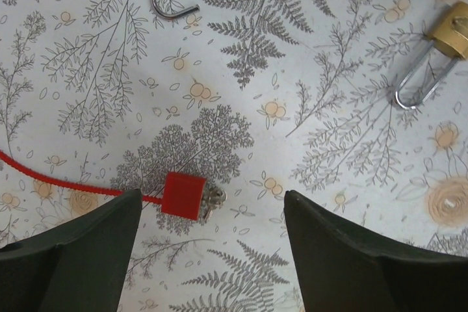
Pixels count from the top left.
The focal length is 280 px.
The gap from the gripper tips to the brass padlock at (459, 32) is around 7.8 inches.
